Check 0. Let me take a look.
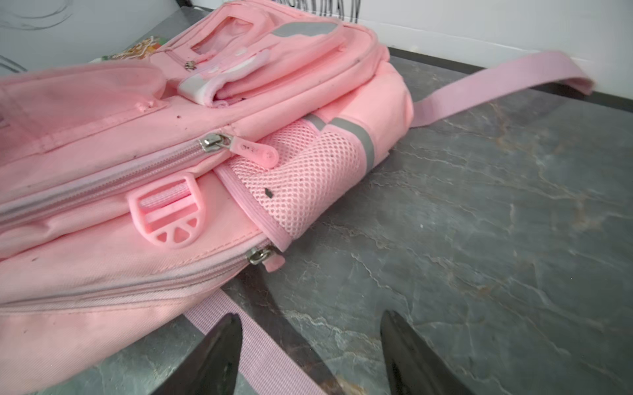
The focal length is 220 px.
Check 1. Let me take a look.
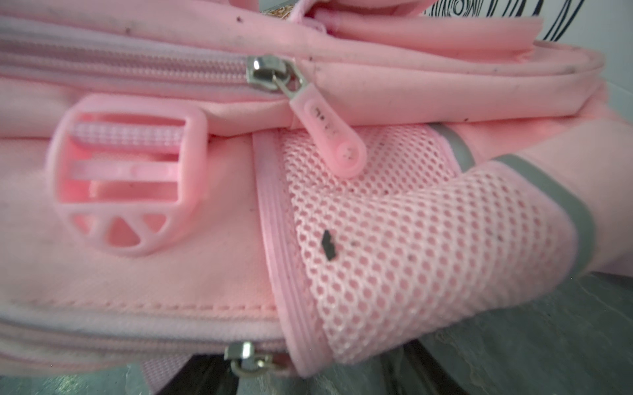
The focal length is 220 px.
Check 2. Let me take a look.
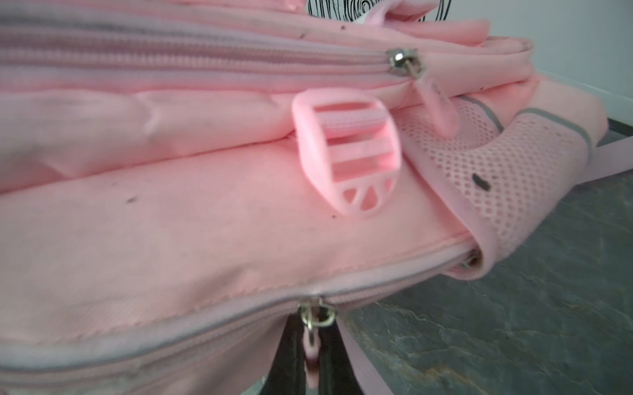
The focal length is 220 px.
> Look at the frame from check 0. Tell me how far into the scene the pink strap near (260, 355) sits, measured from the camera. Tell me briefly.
Looks like 6.0 in.
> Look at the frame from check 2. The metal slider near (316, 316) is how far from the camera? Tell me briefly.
I'd say 2.9 in.
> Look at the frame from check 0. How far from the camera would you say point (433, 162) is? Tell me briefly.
Roughly 7.7 in from the viewpoint.
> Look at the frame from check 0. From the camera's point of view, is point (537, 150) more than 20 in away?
No
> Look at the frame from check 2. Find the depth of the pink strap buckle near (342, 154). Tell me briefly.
Depth: 2.8 in.
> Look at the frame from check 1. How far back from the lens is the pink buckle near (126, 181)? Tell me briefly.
It's roughly 2.3 in from the lens.
